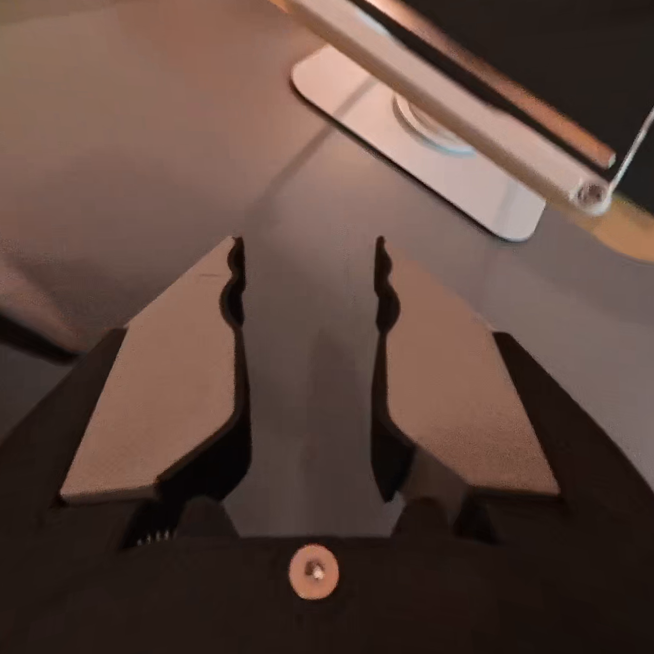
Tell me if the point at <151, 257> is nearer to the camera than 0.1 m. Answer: nope
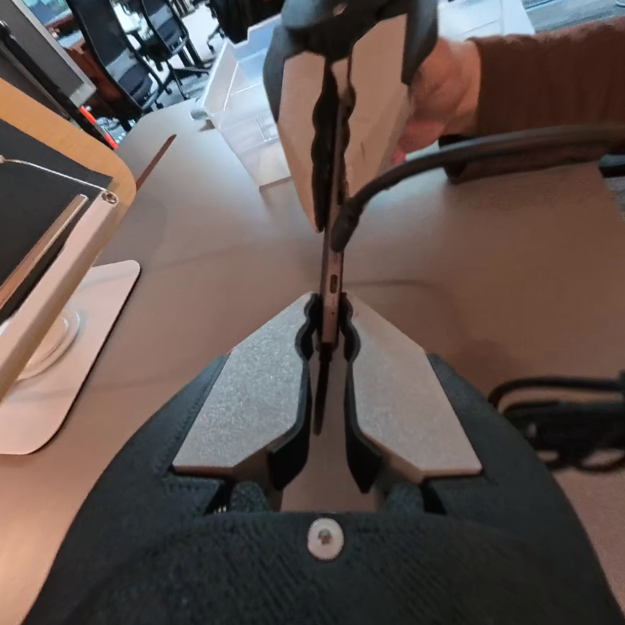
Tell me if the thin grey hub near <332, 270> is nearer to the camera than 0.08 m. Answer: nope
